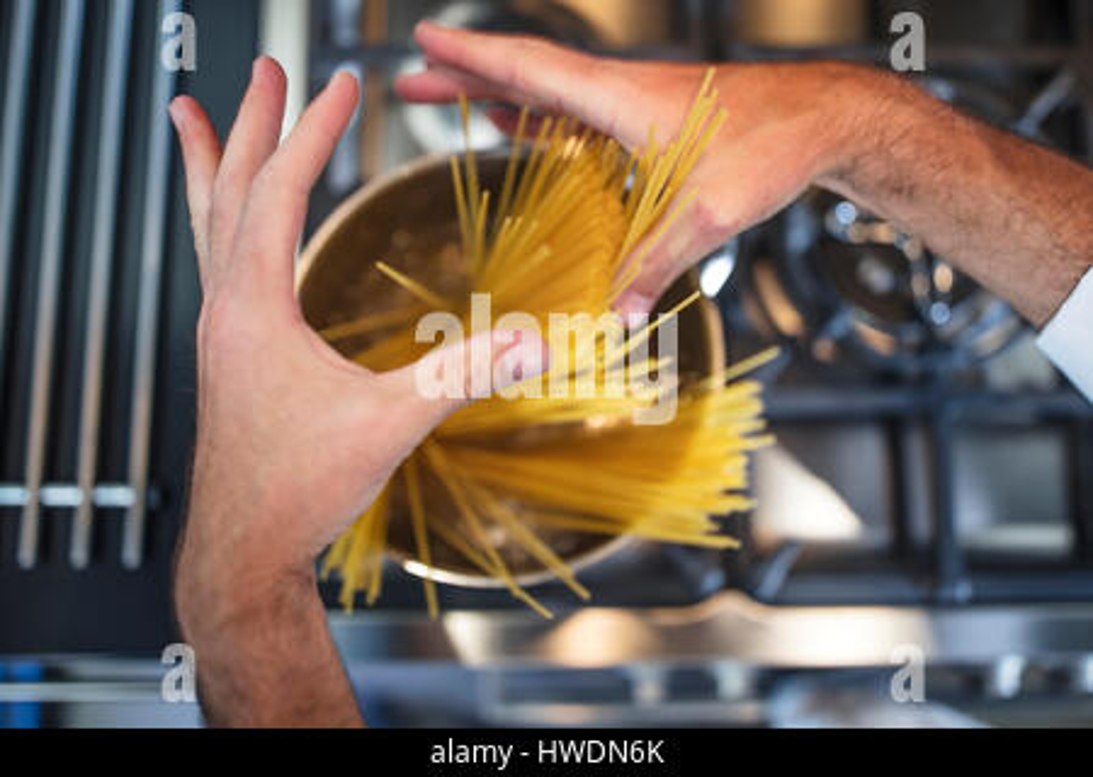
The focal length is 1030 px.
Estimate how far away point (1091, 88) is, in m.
0.621
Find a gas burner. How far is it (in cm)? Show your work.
Pixel: (880, 280)
Opposite edges: (766, 326), (1018, 122)
Span in the image = sqrt((1018 - 766)^2 + (326 - 122)^2) = 324 px
Actual span ≈ 18.9 cm
Distance from the camera = focal length * actual span / span in the image = 1030 * 18.9 / 324 = 60.1 cm
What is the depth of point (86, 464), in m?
0.547
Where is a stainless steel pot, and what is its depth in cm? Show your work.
Pixel: (433, 258)
Opposite edges: (360, 190), (598, 559)
Span in the image = sqrt((598 - 360)^2 + (559 - 190)^2) = 439 px
Actual span ≈ 20.5 cm
Distance from the camera = focal length * actual span / span in the image = 1030 * 20.5 / 439 = 48.1 cm
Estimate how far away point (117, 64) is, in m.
0.567
